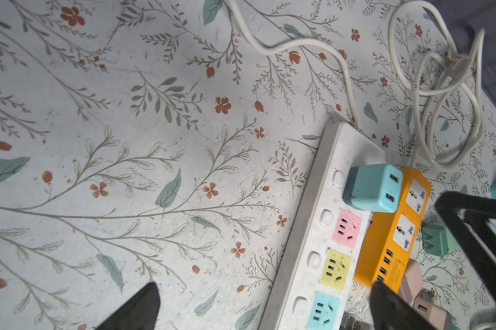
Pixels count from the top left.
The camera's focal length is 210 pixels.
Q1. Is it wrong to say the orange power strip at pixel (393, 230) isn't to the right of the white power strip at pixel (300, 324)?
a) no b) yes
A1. b

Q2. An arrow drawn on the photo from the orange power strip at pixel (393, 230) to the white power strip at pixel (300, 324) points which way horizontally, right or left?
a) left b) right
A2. a

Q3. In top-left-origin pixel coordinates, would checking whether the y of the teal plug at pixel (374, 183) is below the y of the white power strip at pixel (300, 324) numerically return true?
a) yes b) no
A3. a

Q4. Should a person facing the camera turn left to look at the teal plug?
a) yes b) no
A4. a

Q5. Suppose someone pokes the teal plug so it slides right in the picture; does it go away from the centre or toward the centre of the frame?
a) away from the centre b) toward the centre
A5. a

